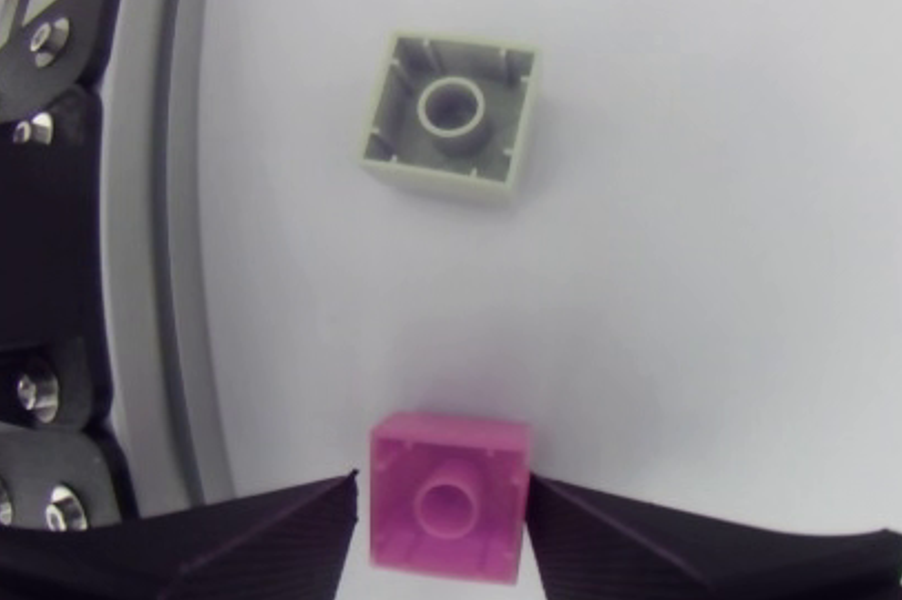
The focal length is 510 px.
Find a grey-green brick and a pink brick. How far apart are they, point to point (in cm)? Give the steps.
Grey-green brick: at (451, 111), depth ~ 9.7 cm
Pink brick: at (451, 497), depth ~ 11.4 cm
Offset across the image ~ 8.4 cm
Depth offset = 11.4 - 9.7 = 1.7 cm
Total distance = sqrt(offset across the image**2 + depth offset**2) = sqrt(8.4**2 + 1.7**2) = 8.6 cm
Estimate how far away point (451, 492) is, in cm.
11.4
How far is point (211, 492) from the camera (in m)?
0.121
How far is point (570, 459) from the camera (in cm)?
11.5
